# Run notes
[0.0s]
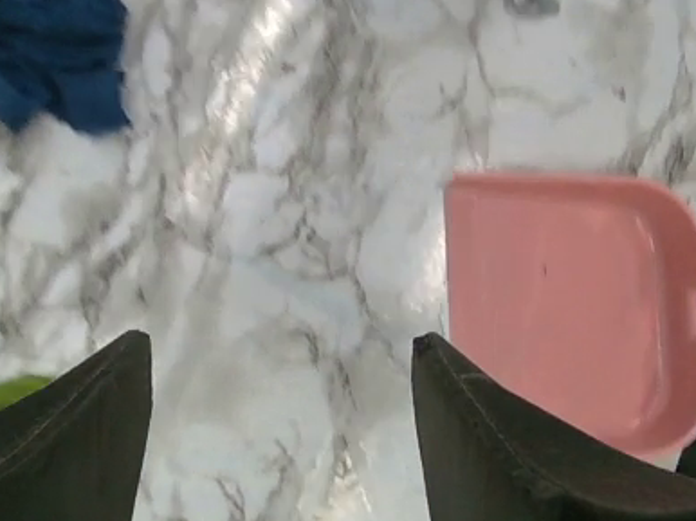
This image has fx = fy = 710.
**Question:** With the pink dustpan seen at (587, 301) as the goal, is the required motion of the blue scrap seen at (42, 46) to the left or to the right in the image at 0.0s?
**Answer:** right

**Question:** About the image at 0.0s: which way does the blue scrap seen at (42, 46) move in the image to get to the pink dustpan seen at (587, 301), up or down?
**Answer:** down

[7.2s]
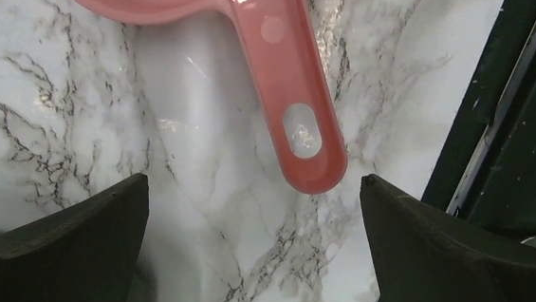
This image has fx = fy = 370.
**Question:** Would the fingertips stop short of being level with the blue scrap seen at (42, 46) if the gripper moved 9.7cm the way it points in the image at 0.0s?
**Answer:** yes

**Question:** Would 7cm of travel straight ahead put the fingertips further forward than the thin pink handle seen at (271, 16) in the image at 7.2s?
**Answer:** yes

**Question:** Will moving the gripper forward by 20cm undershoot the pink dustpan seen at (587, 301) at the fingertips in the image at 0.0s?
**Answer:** no

